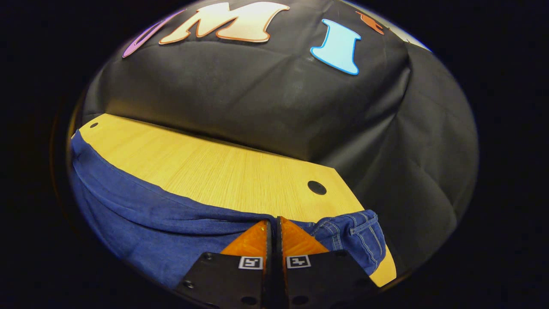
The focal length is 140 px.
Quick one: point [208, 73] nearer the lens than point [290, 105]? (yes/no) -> yes
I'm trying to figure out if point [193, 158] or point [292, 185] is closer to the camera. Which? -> point [193, 158]
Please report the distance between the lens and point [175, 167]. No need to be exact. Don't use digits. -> two hundred fourteen millimetres
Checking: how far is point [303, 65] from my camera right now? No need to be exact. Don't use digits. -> two hundred forty-two millimetres
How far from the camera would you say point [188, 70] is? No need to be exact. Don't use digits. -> one hundred ninety-four millimetres
